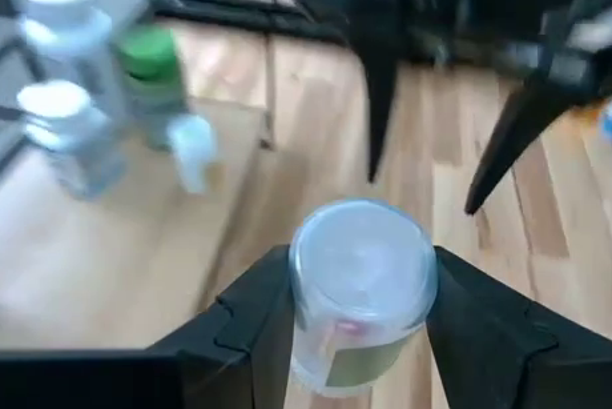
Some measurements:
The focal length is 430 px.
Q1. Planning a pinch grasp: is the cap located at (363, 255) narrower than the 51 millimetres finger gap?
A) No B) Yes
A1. B

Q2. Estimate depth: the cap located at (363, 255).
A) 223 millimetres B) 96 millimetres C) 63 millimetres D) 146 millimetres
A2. B

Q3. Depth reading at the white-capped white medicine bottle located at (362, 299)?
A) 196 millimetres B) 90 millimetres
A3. B

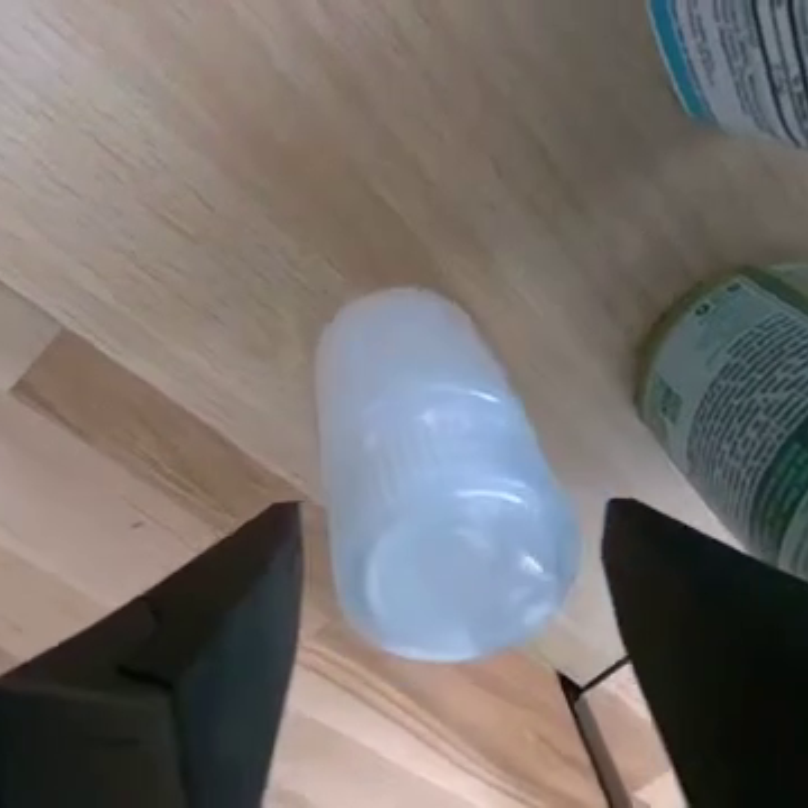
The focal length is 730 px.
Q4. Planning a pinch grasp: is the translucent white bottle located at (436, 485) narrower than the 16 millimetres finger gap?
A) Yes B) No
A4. B

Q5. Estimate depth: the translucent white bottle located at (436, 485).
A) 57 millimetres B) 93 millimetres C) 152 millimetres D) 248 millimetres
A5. B

